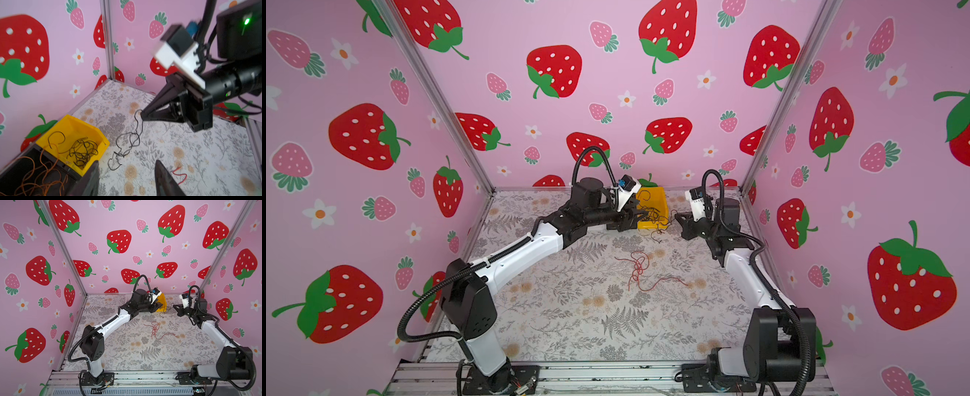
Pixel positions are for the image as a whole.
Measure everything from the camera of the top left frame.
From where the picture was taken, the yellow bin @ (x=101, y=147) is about 13.8 in away.
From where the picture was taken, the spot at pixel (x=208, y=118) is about 6.5 in away.
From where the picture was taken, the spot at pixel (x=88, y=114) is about 19.6 in away.
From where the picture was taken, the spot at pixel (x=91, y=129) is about 14.3 in away.
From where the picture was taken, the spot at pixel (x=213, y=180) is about 13.4 in away.
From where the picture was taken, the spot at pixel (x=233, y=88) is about 6.8 in away.
